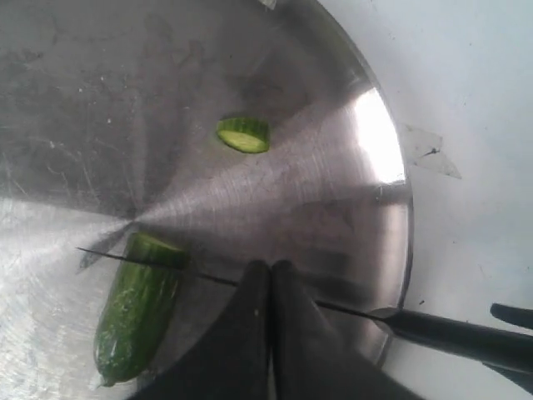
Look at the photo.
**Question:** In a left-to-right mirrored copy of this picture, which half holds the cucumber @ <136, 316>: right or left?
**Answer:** right

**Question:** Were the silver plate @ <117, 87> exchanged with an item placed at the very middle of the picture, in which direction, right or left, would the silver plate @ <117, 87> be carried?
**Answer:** right

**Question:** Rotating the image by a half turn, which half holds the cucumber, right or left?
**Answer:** right

